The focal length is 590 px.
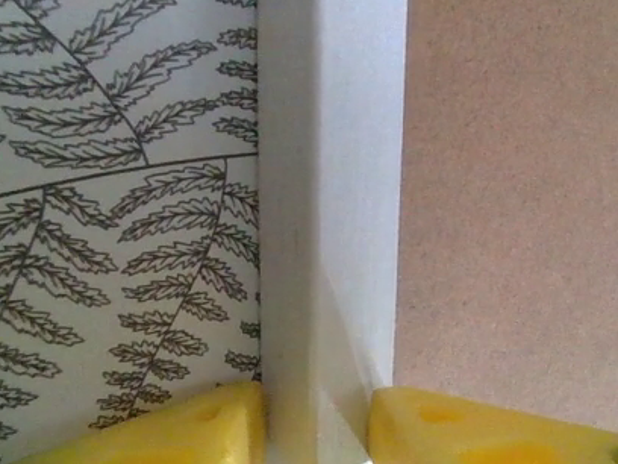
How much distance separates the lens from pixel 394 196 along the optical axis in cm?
9.2

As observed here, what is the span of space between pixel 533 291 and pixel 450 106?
0.051m

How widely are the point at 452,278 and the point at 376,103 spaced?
0.046 meters

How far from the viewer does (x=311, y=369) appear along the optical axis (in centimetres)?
8.9

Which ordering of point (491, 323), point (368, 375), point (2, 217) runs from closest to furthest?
point (2, 217)
point (368, 375)
point (491, 323)

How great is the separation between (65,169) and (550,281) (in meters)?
0.108

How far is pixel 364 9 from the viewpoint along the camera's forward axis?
0.267ft

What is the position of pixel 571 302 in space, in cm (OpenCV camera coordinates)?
(6.4, 1.7, 14.2)

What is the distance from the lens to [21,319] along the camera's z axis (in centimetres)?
7.6

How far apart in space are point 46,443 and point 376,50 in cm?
7.0

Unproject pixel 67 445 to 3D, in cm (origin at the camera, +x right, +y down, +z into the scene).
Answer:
(-3.0, 2.6, 7.6)

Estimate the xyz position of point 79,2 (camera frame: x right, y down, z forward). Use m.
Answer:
(-0.028, -0.028, 0.070)

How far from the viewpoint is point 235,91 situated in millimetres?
84

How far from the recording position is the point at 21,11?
0.067m

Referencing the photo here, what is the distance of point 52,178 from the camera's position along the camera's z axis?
0.073 meters

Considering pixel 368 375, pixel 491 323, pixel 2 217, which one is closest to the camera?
pixel 2 217

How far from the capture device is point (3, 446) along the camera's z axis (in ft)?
0.256

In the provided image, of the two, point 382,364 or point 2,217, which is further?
point 382,364

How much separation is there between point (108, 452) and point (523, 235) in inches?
3.64

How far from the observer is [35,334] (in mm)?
77

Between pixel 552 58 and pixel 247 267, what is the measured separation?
79 millimetres

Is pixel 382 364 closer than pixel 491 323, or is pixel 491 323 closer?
pixel 382 364
